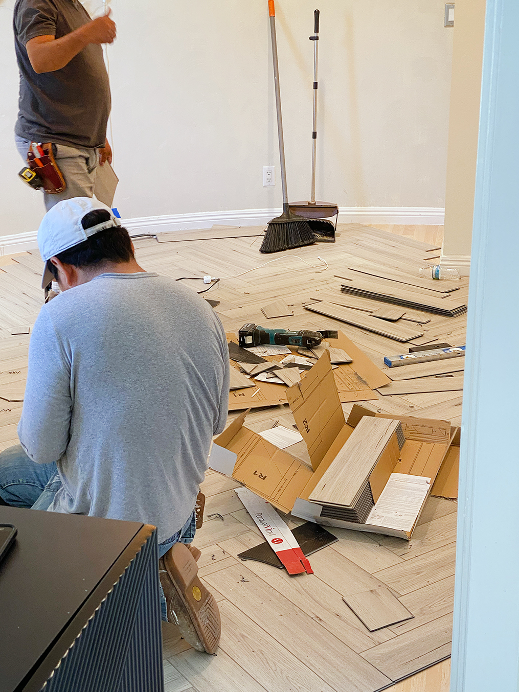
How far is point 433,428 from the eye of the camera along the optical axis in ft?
6.93

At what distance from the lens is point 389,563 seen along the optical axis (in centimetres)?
169

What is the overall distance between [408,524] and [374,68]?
3.96 meters

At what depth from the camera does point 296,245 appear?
15.1 ft

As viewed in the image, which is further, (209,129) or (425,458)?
(209,129)

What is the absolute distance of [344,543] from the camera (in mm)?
1777

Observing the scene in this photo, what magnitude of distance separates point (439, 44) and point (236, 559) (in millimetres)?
4198

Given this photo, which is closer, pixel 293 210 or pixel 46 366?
pixel 46 366

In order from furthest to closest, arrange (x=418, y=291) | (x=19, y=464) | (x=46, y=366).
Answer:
(x=418, y=291) → (x=19, y=464) → (x=46, y=366)

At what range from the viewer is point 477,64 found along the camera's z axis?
3513mm

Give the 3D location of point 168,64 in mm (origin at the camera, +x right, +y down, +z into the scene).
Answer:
(-615, -1913, 4736)

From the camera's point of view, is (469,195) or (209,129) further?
(209,129)

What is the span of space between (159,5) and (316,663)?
14.4 feet

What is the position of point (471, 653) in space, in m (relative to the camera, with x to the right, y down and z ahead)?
(0.24, 0.35, 0.79)

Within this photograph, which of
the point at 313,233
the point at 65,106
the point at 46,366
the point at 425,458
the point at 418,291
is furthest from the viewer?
the point at 313,233

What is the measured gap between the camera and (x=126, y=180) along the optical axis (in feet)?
16.0

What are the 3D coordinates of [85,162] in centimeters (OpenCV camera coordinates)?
(-72, -76, 289)

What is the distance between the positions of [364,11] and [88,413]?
438 cm

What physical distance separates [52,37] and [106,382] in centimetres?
182

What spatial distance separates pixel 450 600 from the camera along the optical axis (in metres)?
1.55

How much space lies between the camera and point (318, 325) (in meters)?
3.26

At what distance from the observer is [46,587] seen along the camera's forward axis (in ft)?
2.22

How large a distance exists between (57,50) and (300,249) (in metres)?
2.36
